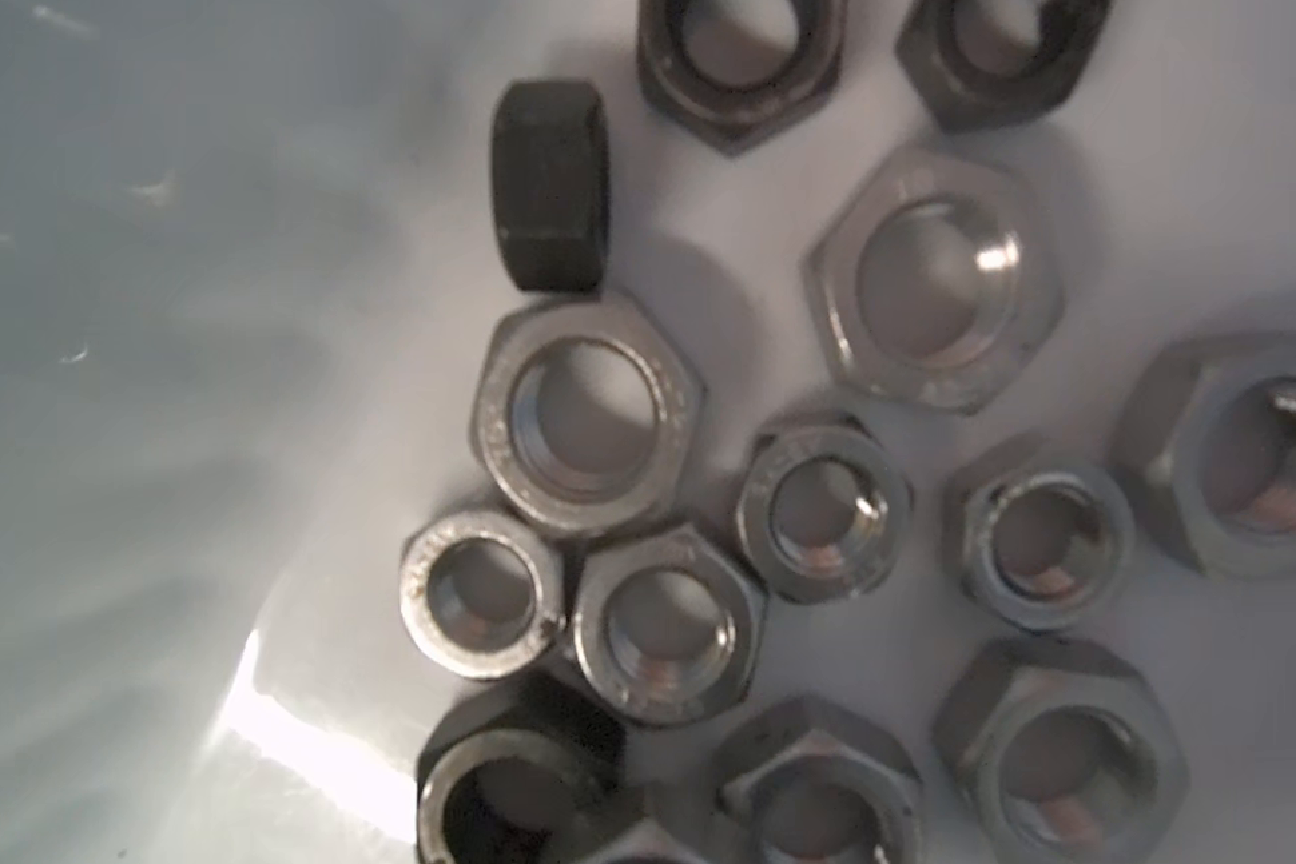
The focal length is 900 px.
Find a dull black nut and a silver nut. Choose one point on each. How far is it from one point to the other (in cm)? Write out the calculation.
Dull black nut: at (544, 148), depth ≈ 8.7 cm
Silver nut: at (1257, 449), depth ≈ 10.3 cm
Gap across the image ≈ 8.4 cm
Depth gap = 10.3 - 8.7 = 1.6 cm
Distance = sqrt(gap across the image^2 + depth gap^2) = sqrt(8.4^2 + 1.6^2) = 8.6 cm
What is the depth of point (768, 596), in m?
0.11
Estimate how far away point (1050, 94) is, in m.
0.09
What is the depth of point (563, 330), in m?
0.10
